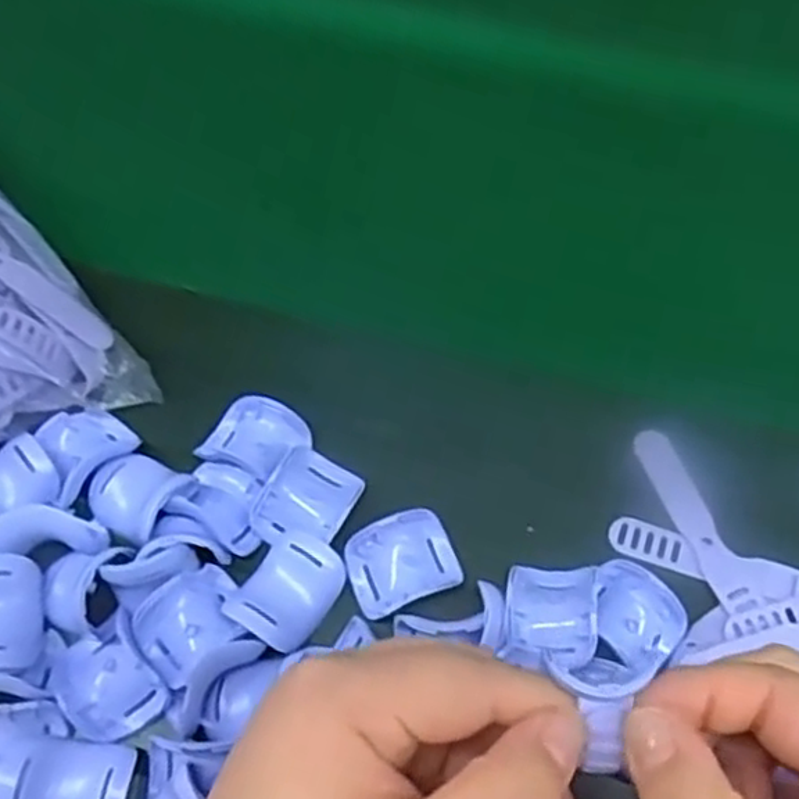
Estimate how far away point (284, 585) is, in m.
0.304
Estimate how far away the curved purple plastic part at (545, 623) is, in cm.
31.0
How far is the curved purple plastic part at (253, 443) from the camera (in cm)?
33.9
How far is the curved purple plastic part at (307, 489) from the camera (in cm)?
32.7
